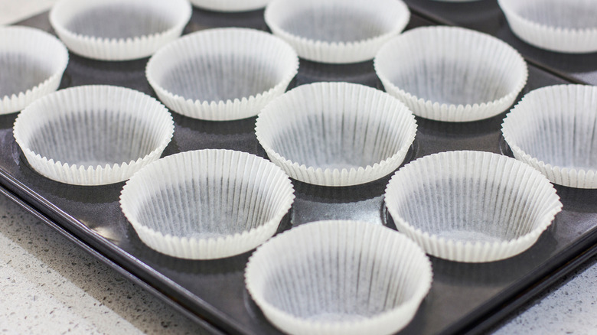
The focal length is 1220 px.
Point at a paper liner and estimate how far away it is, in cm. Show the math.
Location: (471, 205)
Edges: (385, 199), (559, 209)
Size in the image = √((559 - 385)² + (209 - 199)²) = 174 px
True size ≈ 6.9 cm
Depth = focal length × true size / size in the image = 1220 × 6.9 / 174 = 48.4 cm
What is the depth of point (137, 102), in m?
0.523
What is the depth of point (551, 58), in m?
0.568
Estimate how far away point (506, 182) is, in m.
0.480
